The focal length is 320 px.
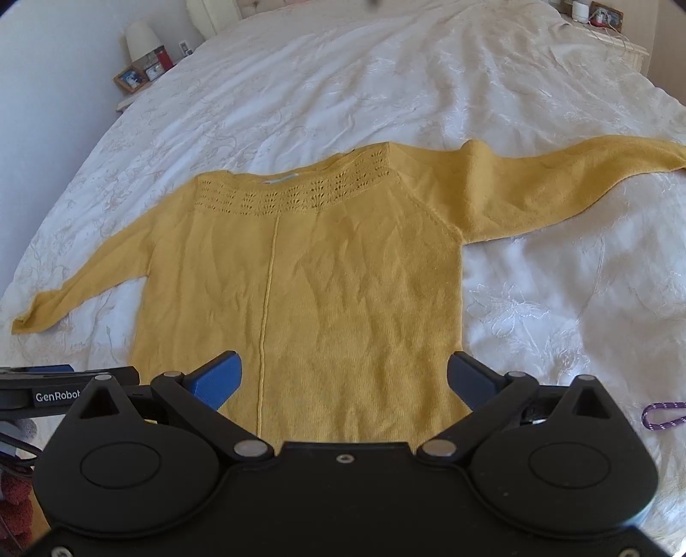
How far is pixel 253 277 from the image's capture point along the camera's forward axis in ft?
1.146

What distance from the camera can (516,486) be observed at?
41 millimetres

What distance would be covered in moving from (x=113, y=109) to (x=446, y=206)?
2.004 m

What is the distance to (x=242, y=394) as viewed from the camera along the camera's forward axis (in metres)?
0.283

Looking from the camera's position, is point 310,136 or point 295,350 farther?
point 310,136

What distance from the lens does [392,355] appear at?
0.273 metres

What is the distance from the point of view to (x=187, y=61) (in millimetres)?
918

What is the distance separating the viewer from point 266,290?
336 mm

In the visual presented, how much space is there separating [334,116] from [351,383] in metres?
0.417

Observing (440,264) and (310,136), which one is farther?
(310,136)

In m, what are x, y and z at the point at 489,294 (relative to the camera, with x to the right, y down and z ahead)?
(0.135, 0.014, 0.282)

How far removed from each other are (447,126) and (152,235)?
474 mm

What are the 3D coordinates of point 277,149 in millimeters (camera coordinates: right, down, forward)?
(-109, -206, 469)

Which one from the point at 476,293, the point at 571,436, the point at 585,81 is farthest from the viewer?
the point at 585,81

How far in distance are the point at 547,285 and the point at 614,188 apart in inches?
5.82

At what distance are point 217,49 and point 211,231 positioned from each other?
1049mm

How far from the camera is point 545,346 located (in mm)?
242

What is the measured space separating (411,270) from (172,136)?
632 millimetres

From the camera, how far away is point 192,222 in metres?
0.420

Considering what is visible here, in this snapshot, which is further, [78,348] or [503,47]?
[503,47]

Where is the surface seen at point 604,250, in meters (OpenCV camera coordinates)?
(0.264, -0.030, 0.248)

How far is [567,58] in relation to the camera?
0.499m

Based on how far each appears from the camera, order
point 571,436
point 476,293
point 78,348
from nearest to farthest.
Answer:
point 571,436 → point 476,293 → point 78,348
